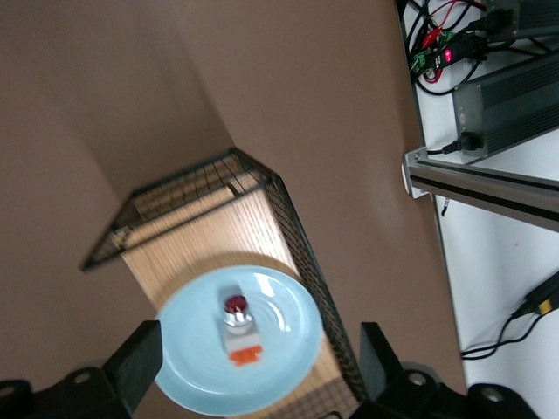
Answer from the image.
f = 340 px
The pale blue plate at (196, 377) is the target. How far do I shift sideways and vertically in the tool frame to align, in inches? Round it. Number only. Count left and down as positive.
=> [3, 6]
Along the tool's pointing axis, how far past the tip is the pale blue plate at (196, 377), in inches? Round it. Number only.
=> 8
